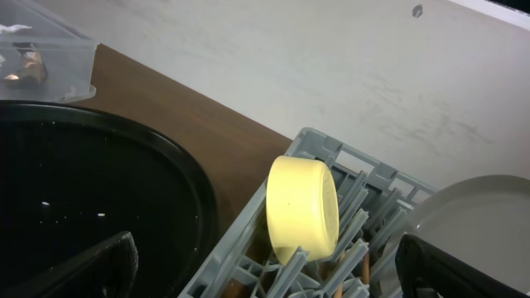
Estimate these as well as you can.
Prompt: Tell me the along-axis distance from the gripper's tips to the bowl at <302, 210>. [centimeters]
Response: 12.5 cm along the approach axis.

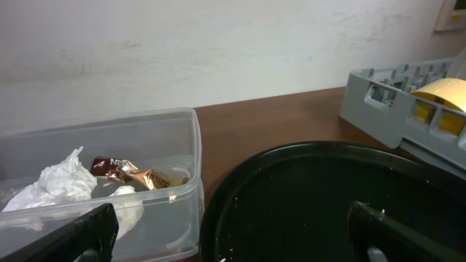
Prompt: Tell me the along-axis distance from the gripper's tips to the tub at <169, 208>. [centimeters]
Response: 9.4 cm along the approach axis.

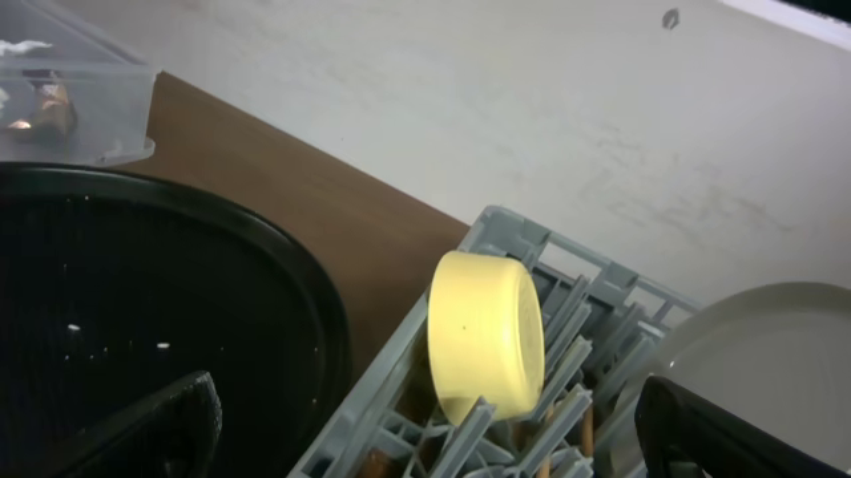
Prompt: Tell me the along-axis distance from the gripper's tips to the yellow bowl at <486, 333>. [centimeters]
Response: 12.6 cm along the approach axis.

